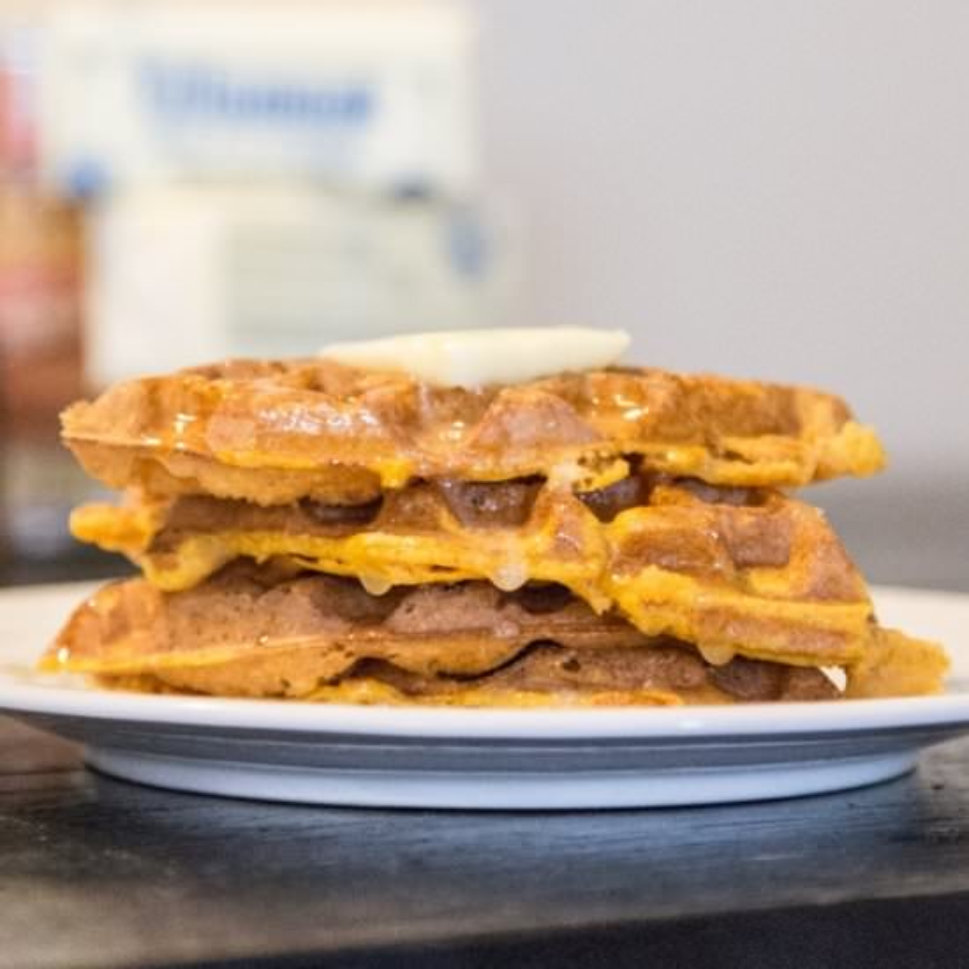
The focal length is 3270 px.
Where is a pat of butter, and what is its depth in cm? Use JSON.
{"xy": [485, 355], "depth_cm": 43.2}
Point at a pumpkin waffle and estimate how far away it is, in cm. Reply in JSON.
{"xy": [425, 647], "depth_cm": 42.0}
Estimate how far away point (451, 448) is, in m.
0.420
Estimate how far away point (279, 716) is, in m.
0.373
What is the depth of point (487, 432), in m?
0.419
